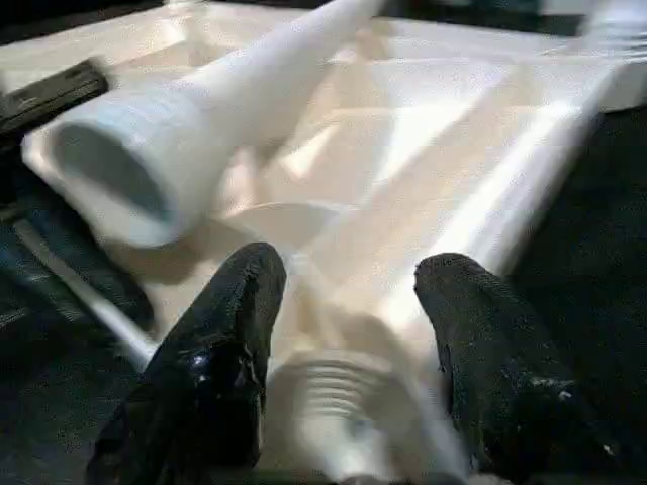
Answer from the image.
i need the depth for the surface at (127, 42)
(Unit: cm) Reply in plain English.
The distance between the lens and the surface at (127, 42) is 42.0 centimeters.
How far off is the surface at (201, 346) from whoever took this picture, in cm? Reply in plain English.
In this image, the depth of the surface at (201, 346) is roughly 7.3 centimeters.
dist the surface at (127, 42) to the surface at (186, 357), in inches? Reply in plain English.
Measured point to point, the surface at (127, 42) and the surface at (186, 357) are 18.1 inches apart.
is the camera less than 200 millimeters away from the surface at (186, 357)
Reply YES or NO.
YES.
